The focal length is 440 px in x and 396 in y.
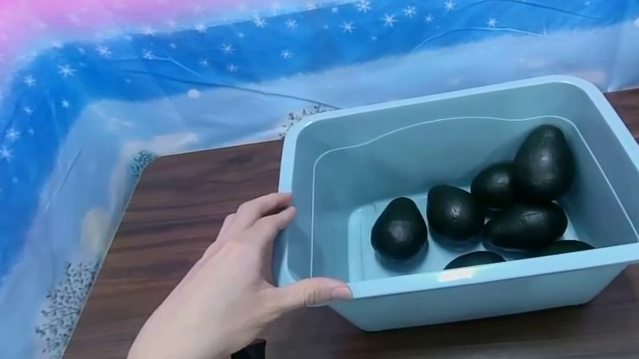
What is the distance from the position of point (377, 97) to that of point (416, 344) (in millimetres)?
380

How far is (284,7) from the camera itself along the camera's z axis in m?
0.547

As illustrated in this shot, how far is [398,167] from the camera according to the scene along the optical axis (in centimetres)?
57.7

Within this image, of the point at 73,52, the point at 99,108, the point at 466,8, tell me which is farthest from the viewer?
the point at 99,108

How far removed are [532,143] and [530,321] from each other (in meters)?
0.211

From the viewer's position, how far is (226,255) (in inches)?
11.93

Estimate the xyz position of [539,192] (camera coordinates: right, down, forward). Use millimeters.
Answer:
(233, 16, 439)

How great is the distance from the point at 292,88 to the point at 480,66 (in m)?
0.276

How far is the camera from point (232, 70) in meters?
0.624

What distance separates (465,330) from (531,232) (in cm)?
13.6

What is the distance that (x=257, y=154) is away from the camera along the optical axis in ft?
2.357

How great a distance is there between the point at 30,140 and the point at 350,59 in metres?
0.409

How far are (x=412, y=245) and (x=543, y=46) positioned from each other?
0.368 m

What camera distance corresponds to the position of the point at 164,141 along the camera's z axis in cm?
73.6

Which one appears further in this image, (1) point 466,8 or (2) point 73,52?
(2) point 73,52

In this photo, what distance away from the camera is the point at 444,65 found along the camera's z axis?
60.5 centimetres

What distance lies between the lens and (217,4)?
1.795 feet

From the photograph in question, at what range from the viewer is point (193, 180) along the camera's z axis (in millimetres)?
731

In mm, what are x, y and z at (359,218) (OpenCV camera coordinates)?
(54, 56, 573)

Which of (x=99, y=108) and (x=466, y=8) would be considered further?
(x=99, y=108)

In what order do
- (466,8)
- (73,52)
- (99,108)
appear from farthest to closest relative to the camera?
1. (99,108)
2. (73,52)
3. (466,8)

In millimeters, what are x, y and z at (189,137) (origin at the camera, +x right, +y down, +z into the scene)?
(-201, -74, 727)
